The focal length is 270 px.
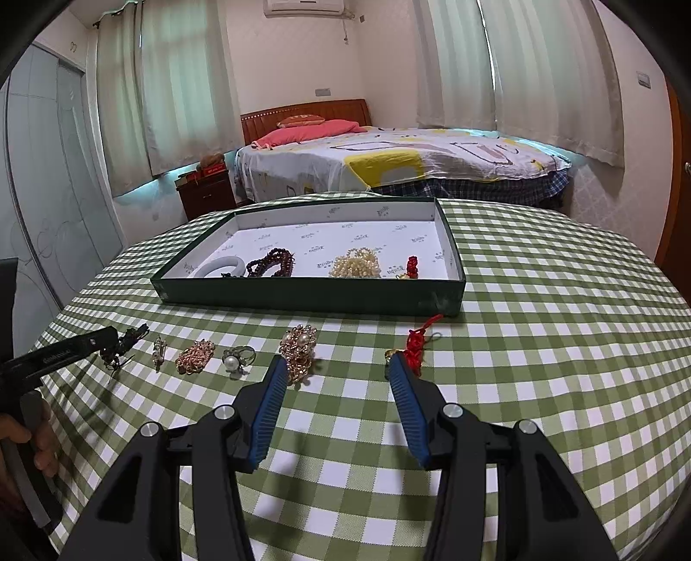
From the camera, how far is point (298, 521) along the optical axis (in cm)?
9.5

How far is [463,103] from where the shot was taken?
4.297 ft

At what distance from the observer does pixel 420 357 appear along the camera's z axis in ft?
0.563

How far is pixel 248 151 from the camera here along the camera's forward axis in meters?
1.800

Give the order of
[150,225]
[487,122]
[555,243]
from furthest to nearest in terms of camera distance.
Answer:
1. [150,225]
2. [487,122]
3. [555,243]

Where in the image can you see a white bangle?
[220, 270]

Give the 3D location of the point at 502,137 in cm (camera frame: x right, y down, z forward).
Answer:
(107.9, -103.1, 123.2)

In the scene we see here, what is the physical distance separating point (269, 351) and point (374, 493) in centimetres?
12.8

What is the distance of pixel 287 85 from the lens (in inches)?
77.72

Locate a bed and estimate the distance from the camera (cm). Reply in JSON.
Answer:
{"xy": [410, 160], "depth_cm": 58.2}

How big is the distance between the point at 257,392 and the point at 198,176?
228.3 cm

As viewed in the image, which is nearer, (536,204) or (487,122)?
(536,204)

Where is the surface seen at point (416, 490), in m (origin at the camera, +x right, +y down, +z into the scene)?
(0.040, 0.097, 0.102)

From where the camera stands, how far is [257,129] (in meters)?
2.036

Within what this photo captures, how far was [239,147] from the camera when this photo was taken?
6.574ft

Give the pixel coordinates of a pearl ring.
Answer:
[236,360]

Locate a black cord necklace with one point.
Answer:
(123, 345)

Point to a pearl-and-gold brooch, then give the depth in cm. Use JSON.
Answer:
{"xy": [298, 348], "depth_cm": 17.9}

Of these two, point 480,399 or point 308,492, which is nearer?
point 308,492

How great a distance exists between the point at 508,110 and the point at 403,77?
3.765 feet

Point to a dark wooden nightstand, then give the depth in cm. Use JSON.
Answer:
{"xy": [205, 194], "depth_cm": 187.4}

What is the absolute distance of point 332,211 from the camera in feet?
1.242

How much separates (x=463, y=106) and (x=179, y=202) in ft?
8.266
